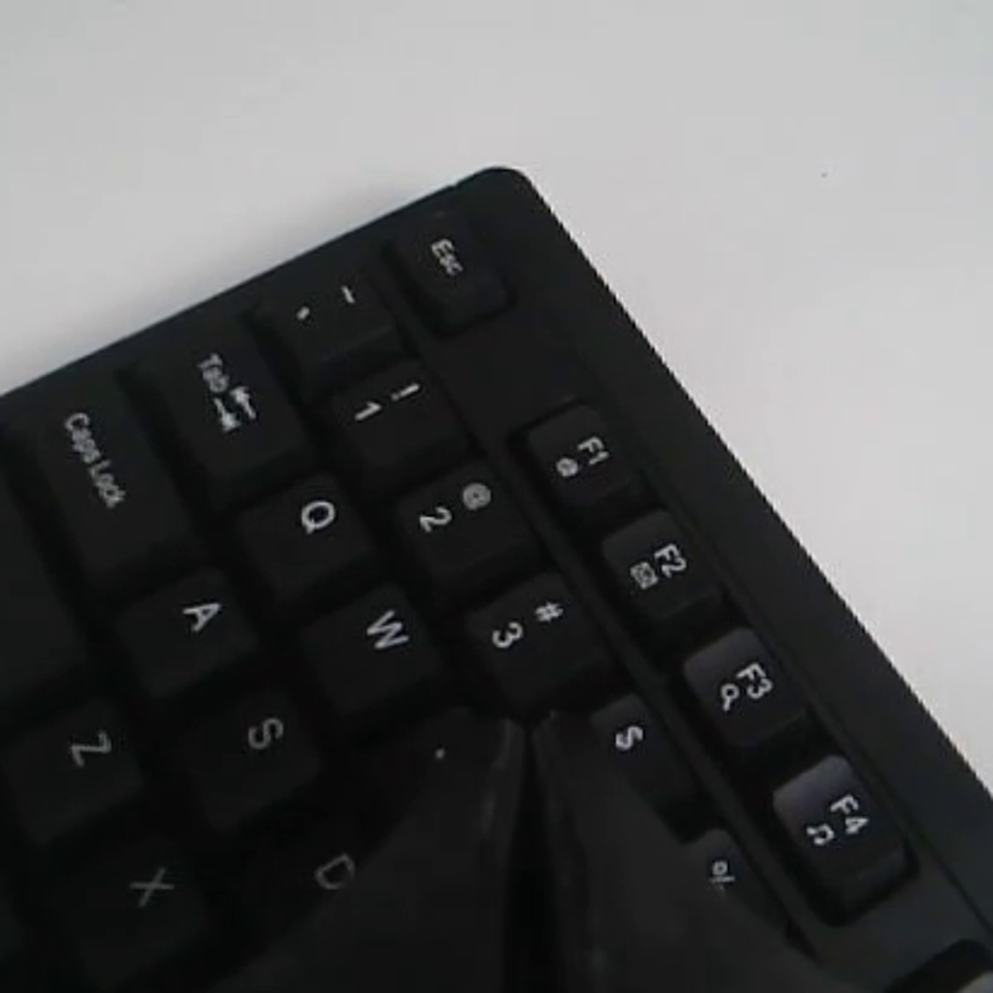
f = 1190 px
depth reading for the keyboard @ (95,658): 6.0 inches
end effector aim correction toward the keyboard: 2.1 inches left; 0.2 inches up
